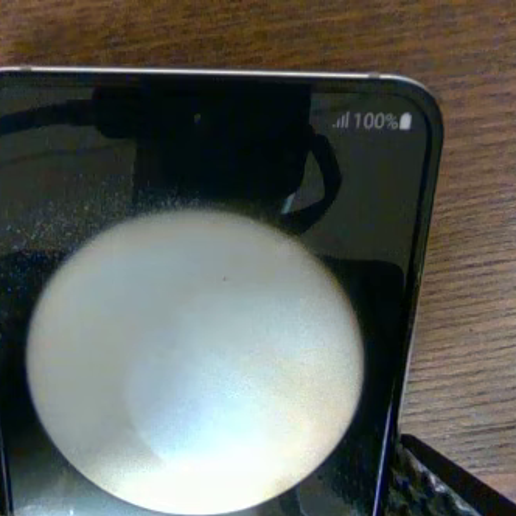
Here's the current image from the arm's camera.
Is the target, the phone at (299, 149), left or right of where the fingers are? I'd say right.
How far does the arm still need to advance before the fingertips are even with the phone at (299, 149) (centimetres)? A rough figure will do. 1 cm.
